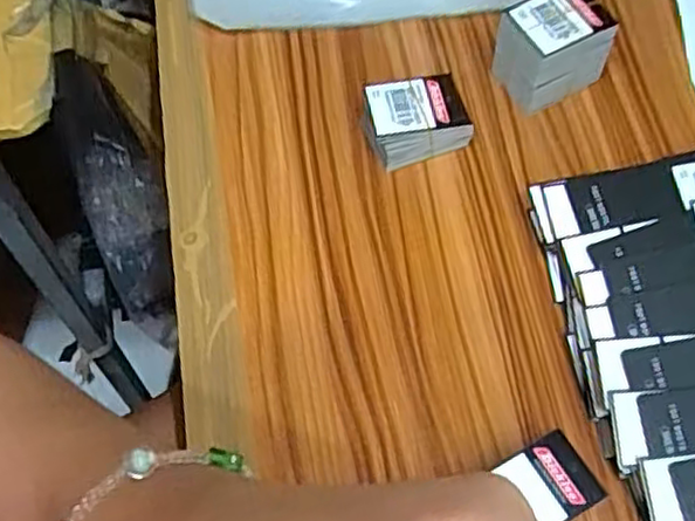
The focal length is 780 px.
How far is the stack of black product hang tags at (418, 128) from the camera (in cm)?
43.6
